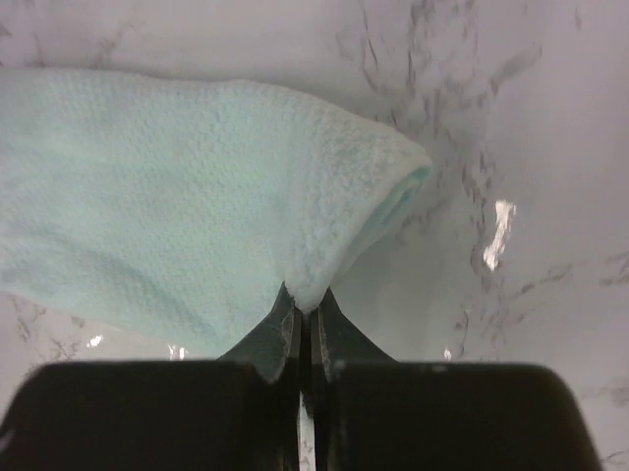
The mint towel at (168, 206): more than 320 mm from the lens or not? Return a boolean.
=> false
Taking 400 mm as the threshold, is pixel (28, 101) beyond it from the camera? Return a boolean.
=> false
Depth reading at pixel (464, 220) (millimetres)?
=> 154
If I'm looking through this camera, how far away is pixel (376, 84) (millimetres)?
=> 154
